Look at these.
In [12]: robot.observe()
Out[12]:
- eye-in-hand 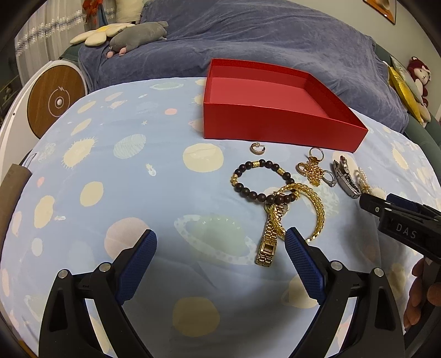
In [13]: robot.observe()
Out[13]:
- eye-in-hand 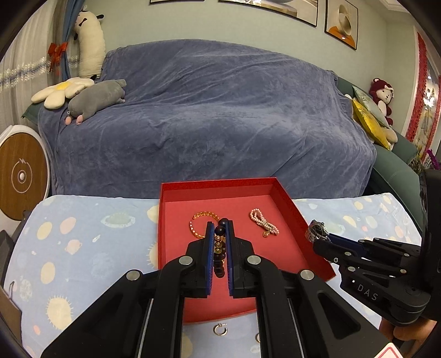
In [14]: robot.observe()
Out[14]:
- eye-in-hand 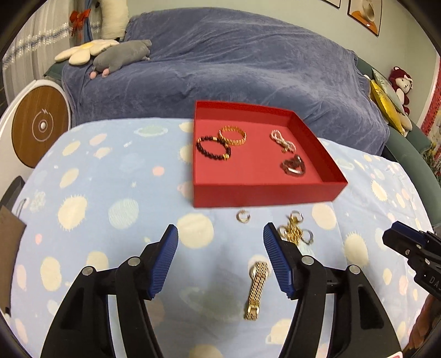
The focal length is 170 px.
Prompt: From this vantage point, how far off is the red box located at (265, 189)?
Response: It's 20.5 centimetres away.

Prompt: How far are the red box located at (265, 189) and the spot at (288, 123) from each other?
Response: About 27.8 centimetres.

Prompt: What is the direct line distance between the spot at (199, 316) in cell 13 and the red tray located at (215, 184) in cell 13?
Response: Best guess: 23.7 centimetres.

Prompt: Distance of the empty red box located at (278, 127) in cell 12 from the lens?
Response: Estimated at 18.6 centimetres.

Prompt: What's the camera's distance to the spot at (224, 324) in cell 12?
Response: The depth is 9.2 centimetres.

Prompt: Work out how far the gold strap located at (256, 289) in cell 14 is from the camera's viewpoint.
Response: It's about 15.9 centimetres away.

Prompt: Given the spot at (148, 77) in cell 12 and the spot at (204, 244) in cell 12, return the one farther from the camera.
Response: The spot at (148, 77) in cell 12 sits farther back.

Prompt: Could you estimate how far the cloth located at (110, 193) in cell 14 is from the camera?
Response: Maybe 21.9 centimetres.

